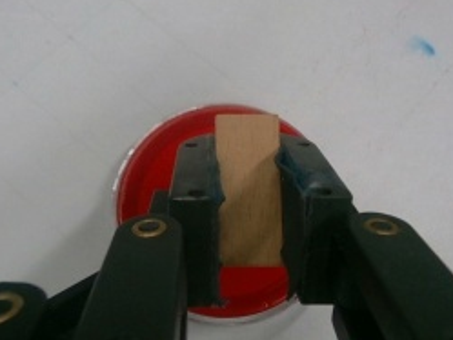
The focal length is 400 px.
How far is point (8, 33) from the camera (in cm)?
16.5
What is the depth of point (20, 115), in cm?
15.6
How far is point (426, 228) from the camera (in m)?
0.16
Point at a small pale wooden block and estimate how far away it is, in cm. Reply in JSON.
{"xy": [246, 131], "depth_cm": 10.1}
